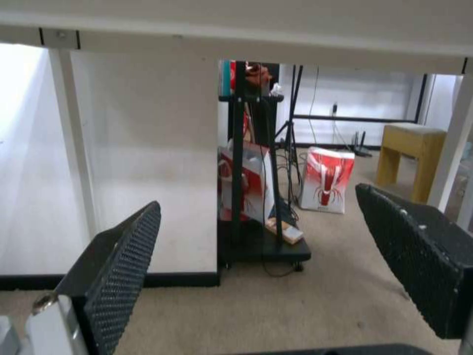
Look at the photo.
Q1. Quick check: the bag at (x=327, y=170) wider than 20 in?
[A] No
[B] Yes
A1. [A] No

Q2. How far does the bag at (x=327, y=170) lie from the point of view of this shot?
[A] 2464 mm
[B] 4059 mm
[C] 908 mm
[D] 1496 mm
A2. [D] 1496 mm

